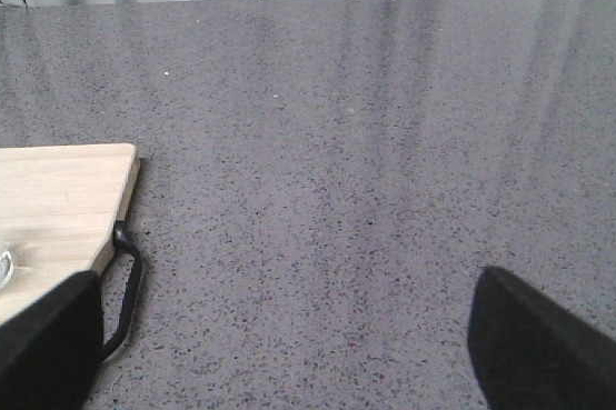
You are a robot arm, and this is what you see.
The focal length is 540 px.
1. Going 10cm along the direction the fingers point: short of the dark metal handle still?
yes
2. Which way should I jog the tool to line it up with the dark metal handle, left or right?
That's left.
